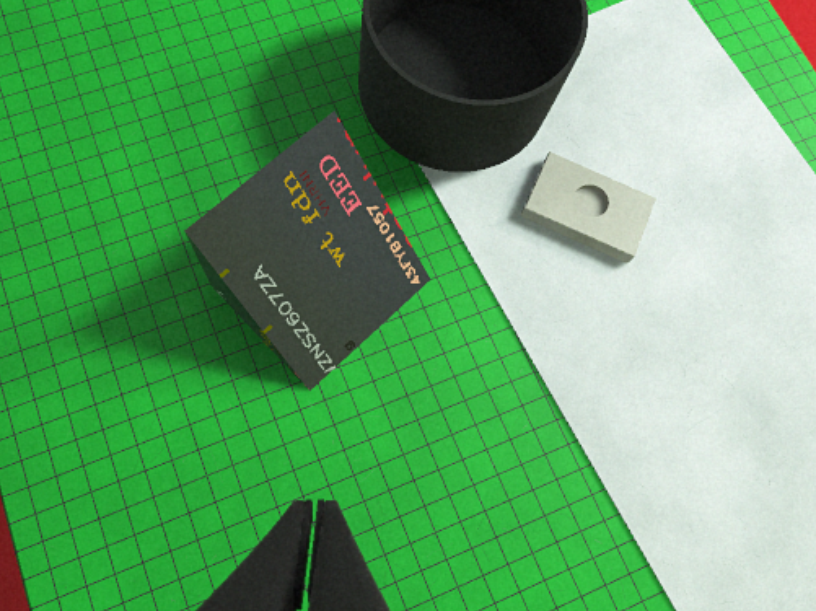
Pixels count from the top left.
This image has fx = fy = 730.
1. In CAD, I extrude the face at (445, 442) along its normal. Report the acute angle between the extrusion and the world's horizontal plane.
90°
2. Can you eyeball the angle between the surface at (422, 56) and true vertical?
90°
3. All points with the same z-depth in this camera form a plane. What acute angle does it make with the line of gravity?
72°
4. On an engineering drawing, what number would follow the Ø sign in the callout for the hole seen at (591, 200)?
21 millimetres
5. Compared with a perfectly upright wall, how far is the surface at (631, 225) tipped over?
90°
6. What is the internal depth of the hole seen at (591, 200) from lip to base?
5 millimetres
